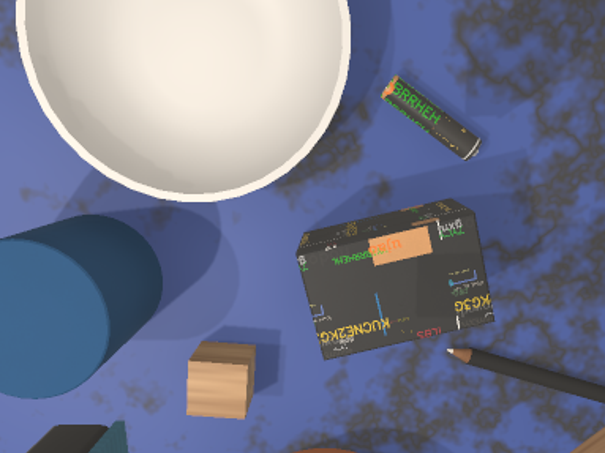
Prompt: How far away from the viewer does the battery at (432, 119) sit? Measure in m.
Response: 0.23 metres

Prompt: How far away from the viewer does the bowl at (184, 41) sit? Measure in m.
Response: 0.24 metres

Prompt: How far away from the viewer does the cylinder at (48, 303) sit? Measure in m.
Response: 0.20 metres

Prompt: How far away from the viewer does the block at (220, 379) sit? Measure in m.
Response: 0.24 metres

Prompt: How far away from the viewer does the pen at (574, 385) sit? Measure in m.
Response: 0.25 metres

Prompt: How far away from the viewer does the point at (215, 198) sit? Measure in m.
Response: 0.23 metres

